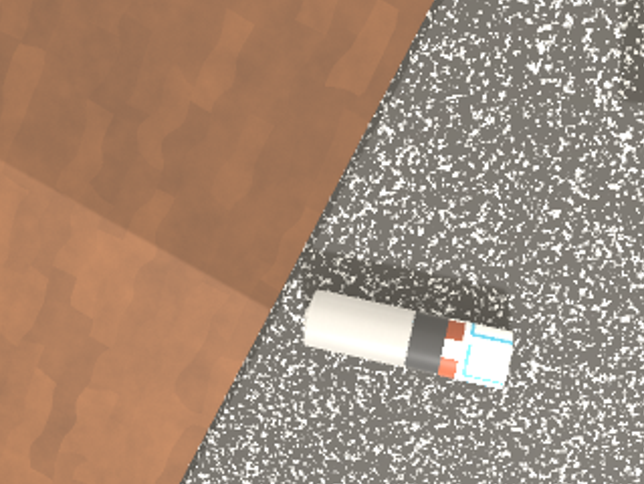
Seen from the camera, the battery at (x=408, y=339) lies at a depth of 20.9 cm.
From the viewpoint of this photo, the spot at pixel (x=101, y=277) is 102.1 cm away.
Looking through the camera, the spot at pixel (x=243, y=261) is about 97.8 cm away.
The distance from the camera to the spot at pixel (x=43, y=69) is 96.4 cm.
